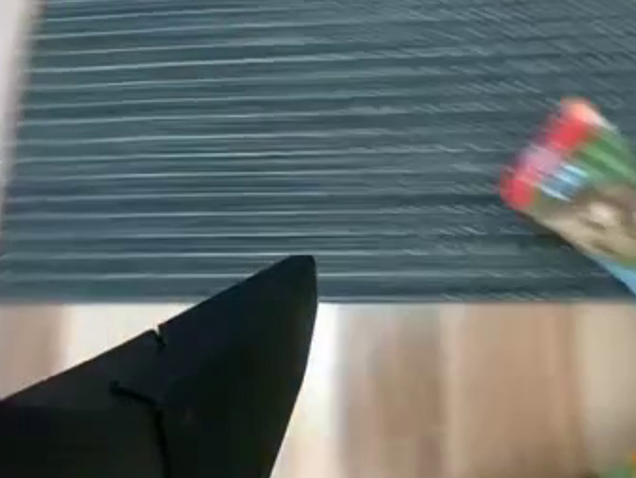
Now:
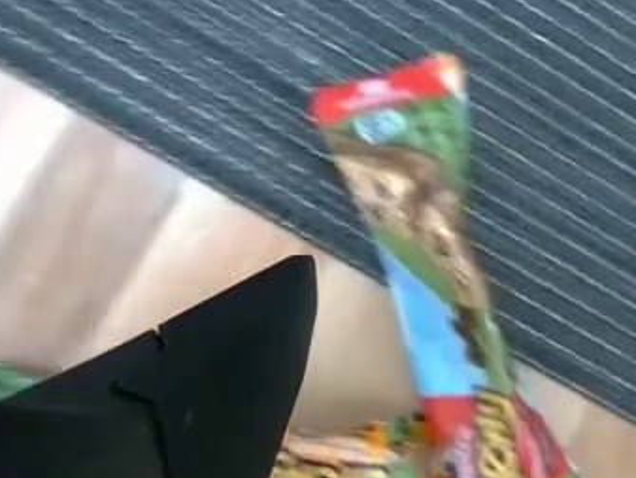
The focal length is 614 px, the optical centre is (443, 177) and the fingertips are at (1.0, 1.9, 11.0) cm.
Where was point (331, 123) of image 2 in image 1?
[528, 202]
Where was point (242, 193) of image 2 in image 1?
[490, 295]
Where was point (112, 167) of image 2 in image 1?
[384, 329]
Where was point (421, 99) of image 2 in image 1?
[584, 144]
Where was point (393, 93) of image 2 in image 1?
[555, 151]
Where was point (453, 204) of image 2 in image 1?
out of view
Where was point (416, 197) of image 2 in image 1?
[626, 217]
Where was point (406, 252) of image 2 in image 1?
out of view
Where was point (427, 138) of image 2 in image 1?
[604, 169]
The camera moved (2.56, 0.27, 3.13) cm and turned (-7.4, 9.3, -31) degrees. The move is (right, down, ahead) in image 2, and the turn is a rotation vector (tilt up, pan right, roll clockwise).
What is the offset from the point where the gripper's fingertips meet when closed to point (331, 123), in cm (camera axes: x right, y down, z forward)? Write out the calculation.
Match in image 1: (528, 202)
Lens distortion: small
Corrected for the turn = (528, 202) rotated by (7.4, -9.3, 31) degrees = (429, 140)
Disparity in x = 429 − 331 = 98 px
Pixels from centre = 429 − 443 = -14 px
Depth = (focal length × move right − pixels from centre × move ahead) / disparity = (614 × 2.56 − (-14) × 3.13) / 98 = (1571.84 − (-43.82)) / 98 = 1615.66 / 98 = 16.5 cm
Right of the camera = (x − centre x) × depth / focal length = (331 − 443) × 16.5 / 614 = -3.0 cm
Down from the camera = (y − centre y) × depth / focal length = (123 − 177) × 16.5 / 614 = -1.5 cm
Offset = (right, down, depth) − fingertips = (-3.0, -1.5, 16.5) − (1.0, 1.9, 11.0) = (-4.0, -3.4, 5.5) cm
Between the fingers? no
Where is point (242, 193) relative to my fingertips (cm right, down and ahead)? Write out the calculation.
Match in image 1: (490, 295)
Lens distortion: small
Corrected for the turn = (490, 295) rotated by (7.4, -9.3, 31) degrees = (349, 199)
Disparity in x = 349 − 242 = 107 px
Pixels from centre = 349 − 443 = -94 px
Depth = (focal length × move right − pixels from centre × move ahead) / disparity = (614 × 2.56 − (-94) × 3.13) / 107 = (1571.84 − (-294.22)) / 107 = 1866.06 / 107 = 17.4 cm
Right of the camera = (x − centre x) × depth / focal length = (242 − 443) × 17.4 / 614 = -5.7 cm
Down from the camera = (y − centre y) × depth / focal length = (193 − 177) × 17.4 / 614 = 0.5 cm
Offset = (right, down, depth) − fingertips = (-5.7, 0.5, 17.4) − (1.0, 1.9, 11.0) = (-6.7, -1.4, 6.4) cm
Between the fingers? no
